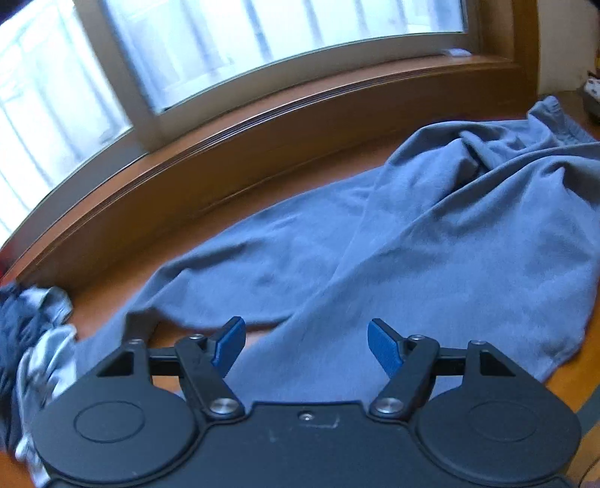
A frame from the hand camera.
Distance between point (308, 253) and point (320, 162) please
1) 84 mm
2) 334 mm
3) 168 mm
3
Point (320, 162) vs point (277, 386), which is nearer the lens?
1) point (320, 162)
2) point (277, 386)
2
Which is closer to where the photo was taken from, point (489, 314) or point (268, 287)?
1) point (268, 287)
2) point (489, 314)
2
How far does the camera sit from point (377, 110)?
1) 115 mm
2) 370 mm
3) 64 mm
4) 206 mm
2
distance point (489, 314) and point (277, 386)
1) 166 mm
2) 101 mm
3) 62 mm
1
